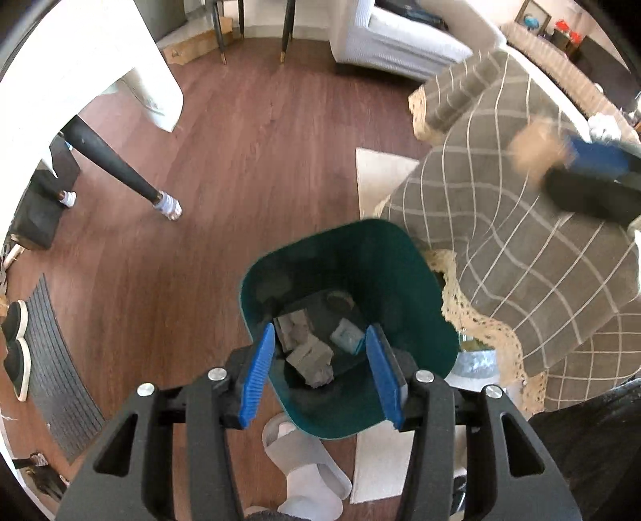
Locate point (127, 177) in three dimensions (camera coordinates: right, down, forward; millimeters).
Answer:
(-381, -176, 360)

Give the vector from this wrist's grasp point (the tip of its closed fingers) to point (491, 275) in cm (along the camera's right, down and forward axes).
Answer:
(15.1, -2.6, 4.6)

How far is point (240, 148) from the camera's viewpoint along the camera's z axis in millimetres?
662

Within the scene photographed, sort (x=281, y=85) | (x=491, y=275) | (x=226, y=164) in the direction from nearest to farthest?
(x=491, y=275) → (x=226, y=164) → (x=281, y=85)

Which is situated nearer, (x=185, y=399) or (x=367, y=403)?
(x=185, y=399)

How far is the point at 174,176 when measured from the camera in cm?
60.9

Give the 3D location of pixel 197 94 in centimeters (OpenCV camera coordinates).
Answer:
(-49.9, -70.4, 74.6)

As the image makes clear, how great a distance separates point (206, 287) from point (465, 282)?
0.513 m

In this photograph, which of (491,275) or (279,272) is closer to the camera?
(491,275)

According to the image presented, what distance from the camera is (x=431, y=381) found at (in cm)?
6.9

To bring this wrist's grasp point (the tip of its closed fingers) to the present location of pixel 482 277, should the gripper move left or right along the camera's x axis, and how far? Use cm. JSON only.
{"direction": "right", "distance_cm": 14.8}

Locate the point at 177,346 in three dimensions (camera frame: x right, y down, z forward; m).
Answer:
(-0.321, 0.185, 0.474)

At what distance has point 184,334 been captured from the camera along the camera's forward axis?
48.5cm

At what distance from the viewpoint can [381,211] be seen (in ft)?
1.196

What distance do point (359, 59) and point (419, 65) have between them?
25.6 cm

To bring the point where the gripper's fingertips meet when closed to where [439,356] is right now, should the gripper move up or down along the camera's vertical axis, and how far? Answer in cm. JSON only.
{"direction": "down", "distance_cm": 8.5}

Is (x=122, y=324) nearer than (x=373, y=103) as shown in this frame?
Yes

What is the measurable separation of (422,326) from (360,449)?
0.355 metres

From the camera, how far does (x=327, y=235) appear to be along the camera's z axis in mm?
294

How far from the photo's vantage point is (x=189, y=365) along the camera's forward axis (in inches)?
18.32

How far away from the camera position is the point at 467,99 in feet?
0.709

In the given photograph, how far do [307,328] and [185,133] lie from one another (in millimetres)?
747

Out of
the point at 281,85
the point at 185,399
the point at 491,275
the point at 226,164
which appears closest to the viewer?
the point at 185,399

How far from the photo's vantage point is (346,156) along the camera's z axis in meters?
0.694

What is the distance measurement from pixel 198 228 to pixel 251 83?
0.700 metres

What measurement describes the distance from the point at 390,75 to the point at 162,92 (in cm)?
114.2

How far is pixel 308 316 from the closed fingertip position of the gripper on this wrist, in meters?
0.393
